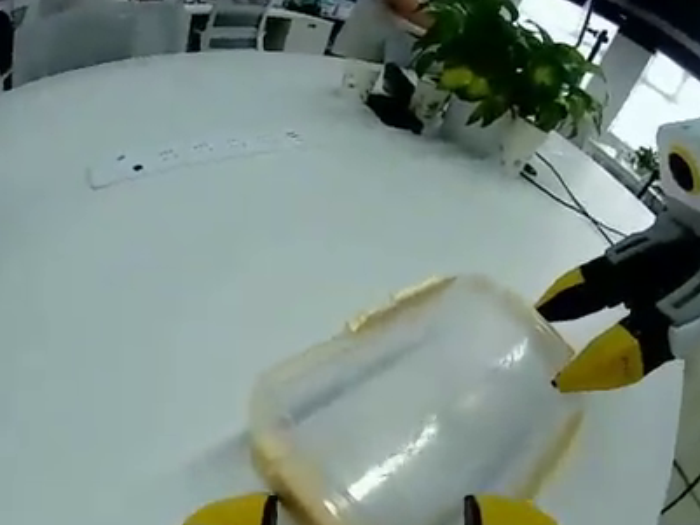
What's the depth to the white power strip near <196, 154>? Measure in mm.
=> That's 371 mm.
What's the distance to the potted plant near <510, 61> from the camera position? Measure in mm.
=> The camera is 508 mm from the potted plant near <510, 61>.
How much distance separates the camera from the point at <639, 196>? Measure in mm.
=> Roughly 2116 mm from the viewpoint.
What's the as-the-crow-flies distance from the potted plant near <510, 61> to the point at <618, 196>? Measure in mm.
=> About 913 mm apart.
